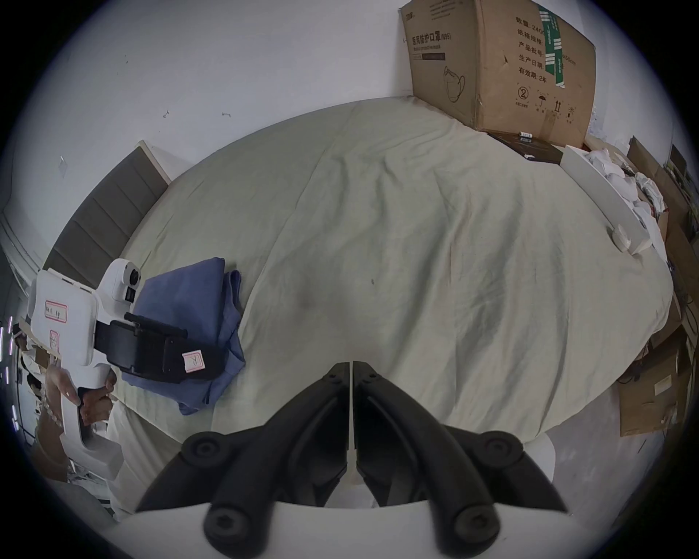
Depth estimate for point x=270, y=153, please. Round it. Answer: Approximately 49 cm.
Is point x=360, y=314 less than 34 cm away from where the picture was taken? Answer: Yes.
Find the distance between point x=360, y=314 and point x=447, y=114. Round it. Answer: Approximately 70 cm.
